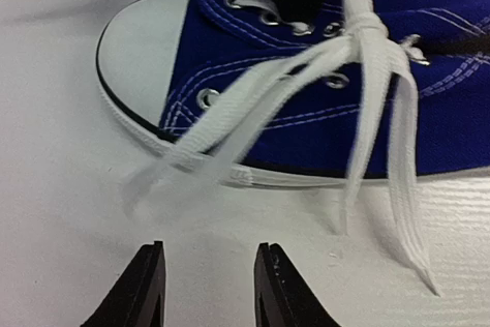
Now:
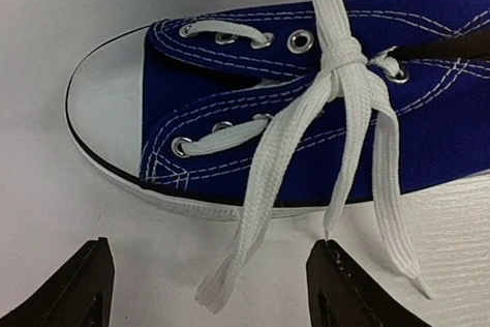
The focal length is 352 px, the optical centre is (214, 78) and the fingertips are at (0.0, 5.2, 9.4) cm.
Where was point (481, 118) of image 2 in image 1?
out of view
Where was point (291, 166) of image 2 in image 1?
[310, 133]
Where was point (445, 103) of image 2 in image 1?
[464, 93]
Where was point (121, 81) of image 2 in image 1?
[158, 31]
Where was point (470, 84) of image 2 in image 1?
out of view
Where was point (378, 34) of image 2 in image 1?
[401, 20]
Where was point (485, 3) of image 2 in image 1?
out of view
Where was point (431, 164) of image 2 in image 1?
[448, 149]
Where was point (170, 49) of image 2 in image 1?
[212, 12]
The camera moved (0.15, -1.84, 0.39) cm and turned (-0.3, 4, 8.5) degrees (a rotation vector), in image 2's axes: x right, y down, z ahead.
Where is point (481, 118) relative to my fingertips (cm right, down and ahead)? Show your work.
Match in image 1: out of view, so can't triangulate
Estimated depth ~ 10.1 cm
Right of the camera ~ 9.6 cm
Down from the camera ~ 1.4 cm
Offset = (right, down, depth) - fingertips = (9.6, 1.4, 10.1) - (0.0, 5.2, 9.4) = (9.6, -3.8, 0.7) cm
Would the fingertips close on that exact spot? no
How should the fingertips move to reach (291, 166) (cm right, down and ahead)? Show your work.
Match in image 1: (310, 133)
Lens distortion: small
Without the rotation = (310, 133) rotated by (0.3, -4, -8.5) degrees = (291, 117)
Shift in y = 117 - 166 = -49 px
Pixels from centre = 117 - 78 = 39 px
Depth = (focal length * move down - pixels from centre * move ahead) / shift = (352 * (-1.84) - 39 * 0.39) / (-49) = (-647.68 - 15.21) / (-49) = -662.89 / (-49) = 13.5 cm
Right of the camera ~ 3.1 cm
Down from the camera ~ 3.5 cm
Offset = (right, down, depth) - fingertips = (3.1, 3.5, 13.5) - (0.0, 5.2, 9.4) = (3.1, -1.7, 4.1) cm
Would the fingertips close on that exact spot? no
